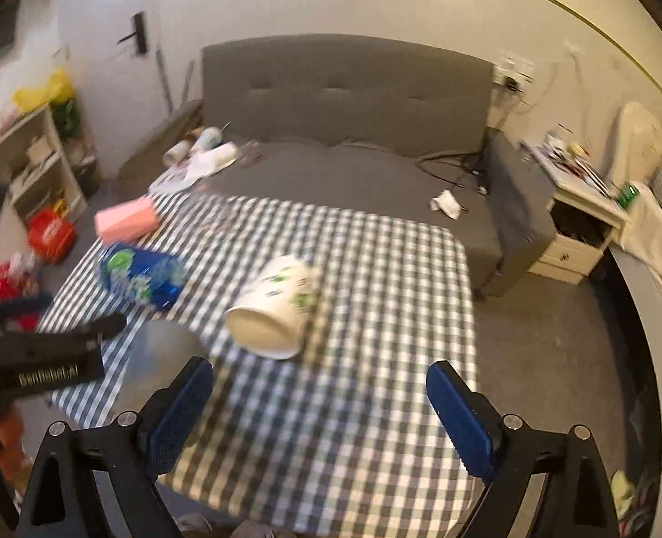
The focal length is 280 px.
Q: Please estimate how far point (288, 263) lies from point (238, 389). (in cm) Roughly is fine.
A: 13 centimeters
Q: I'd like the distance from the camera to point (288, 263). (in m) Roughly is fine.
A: 0.27 meters
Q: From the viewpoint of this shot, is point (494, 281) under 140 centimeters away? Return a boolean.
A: True
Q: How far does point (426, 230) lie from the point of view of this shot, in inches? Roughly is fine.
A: 15 inches
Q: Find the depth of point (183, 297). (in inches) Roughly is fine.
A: 12 inches
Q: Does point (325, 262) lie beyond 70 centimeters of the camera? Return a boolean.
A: False
